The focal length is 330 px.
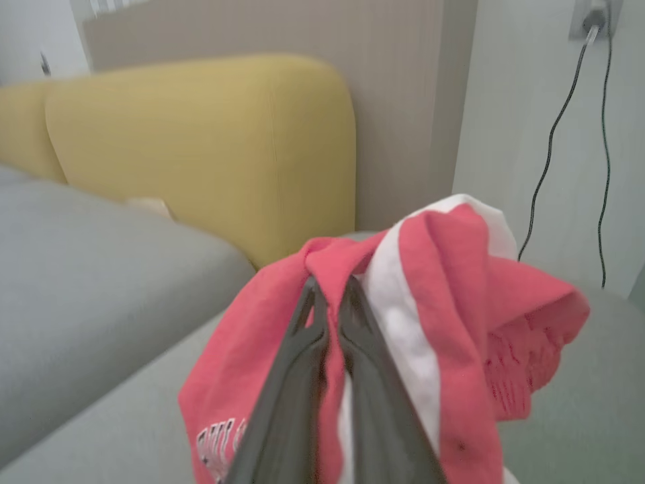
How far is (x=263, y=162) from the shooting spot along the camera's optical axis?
63.1cm

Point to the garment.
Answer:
[457, 283]

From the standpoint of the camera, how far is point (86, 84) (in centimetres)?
101.2

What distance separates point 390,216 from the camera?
0.864 metres

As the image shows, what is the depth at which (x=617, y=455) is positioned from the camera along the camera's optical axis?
245 millimetres

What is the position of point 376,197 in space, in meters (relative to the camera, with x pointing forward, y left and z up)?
(0.869, -0.143, 0.118)

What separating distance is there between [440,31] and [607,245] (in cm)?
66.5

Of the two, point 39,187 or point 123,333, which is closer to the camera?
point 123,333

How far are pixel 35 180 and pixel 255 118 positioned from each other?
1.114 metres

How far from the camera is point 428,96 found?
0.695 metres

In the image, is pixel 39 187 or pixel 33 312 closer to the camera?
pixel 33 312

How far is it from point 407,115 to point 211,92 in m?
0.415

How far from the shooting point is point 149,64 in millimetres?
1213

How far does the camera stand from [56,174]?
1325mm

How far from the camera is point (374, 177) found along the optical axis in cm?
84.9

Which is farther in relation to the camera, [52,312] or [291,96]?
[291,96]

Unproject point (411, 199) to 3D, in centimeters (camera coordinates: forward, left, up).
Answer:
(81.2, -22.0, 10.4)

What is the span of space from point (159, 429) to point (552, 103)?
0.966m
